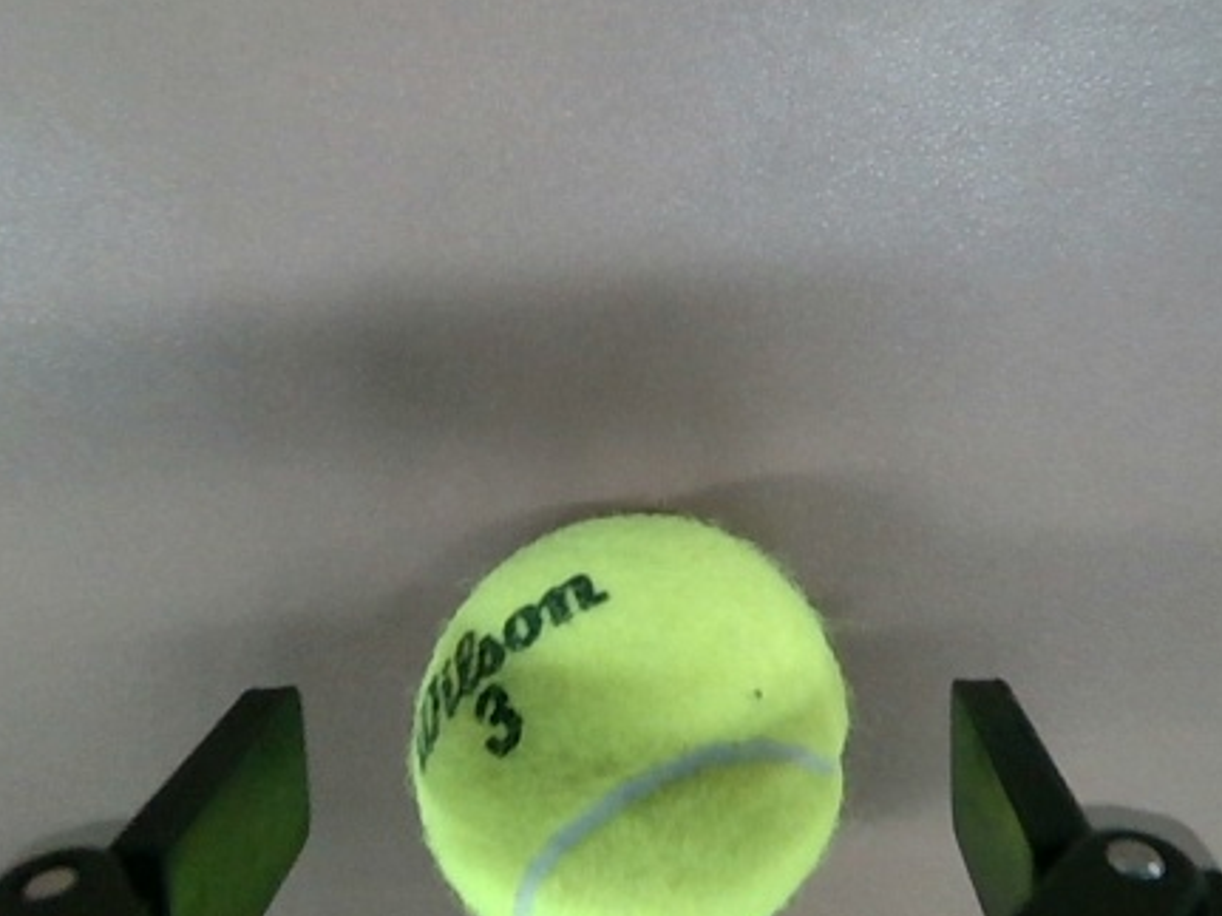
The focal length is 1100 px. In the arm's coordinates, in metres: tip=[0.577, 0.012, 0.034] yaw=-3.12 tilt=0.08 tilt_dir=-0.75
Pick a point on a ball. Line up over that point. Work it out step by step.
Ball: pixel (628, 733)
Spot straight below the gripper: (628, 704)
Offset right in the image ≈ 0.002 m
Offset up in the image ≈ 0.000 m
Image right, in the arm's axes = (cos(yaw), sin(yaw)) = (cos(-3.12), sin(-3.12)) = (-1.000, -0.022)
Image up, in the arm's axes = (-sin(yaw), cos(yaw)) = (0.022, -1.000)
Move = offset right * image right + offset up * image up = 0.002 * (-1.000, -0.022) + 0.000 * (0.022, -1.000) = (-0.002, 0.000) m
Target = tip + move = (0.577, 0.012) + (-0.002, 0.000) = (0.575, 0.012) m
Length of the move = sqrt((-0.002)^2 + 0.000^2) = 0.002 m
Lined up before moving (within 0.02 m)? 0.002 < 0.02, so yes
